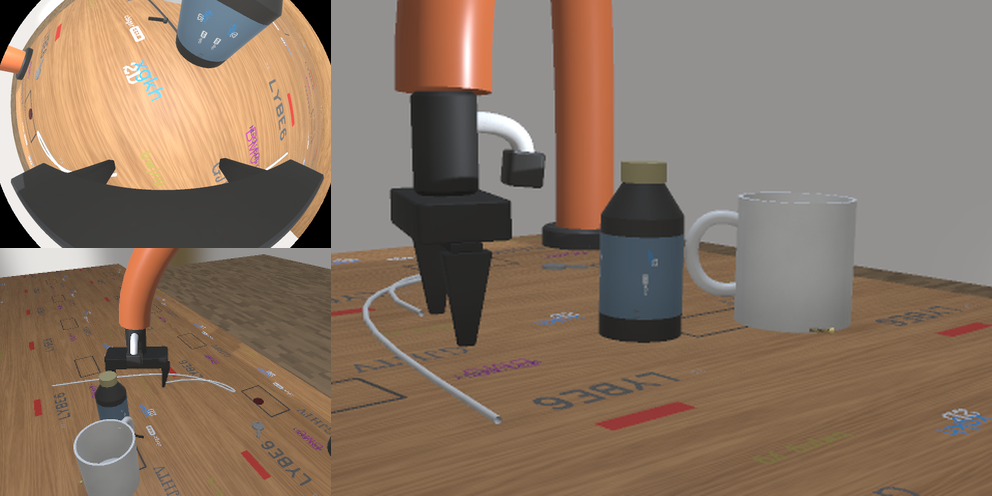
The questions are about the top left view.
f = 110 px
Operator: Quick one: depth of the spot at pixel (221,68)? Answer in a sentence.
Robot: Looking through the camera, the spot at pixel (221,68) is about 0.089 m away.
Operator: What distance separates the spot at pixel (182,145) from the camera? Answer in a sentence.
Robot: From the lens, the spot at pixel (182,145) is about 0.094 m away.
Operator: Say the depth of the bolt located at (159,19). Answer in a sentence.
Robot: The distance between the camera and the bolt located at (159,19) comes out to 0.078 m.
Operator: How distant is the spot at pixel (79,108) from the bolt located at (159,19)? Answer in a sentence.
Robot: The direct distance between the bolt located at (159,19) and the spot at pixel (79,108) works out to 0.128 m.
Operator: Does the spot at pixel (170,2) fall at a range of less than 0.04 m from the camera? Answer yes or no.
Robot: No.
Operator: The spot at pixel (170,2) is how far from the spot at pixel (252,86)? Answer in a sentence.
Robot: Measured in 3D, the distance from the spot at pixel (252,86) to the spot at pixel (170,2) is 0.151 m.
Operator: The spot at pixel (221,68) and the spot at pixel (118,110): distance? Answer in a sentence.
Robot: The segment joining the spot at pixel (221,68) and the spot at pixel (118,110) has a length of 0.107 m.
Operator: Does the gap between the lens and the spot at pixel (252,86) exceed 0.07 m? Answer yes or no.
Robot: Yes.
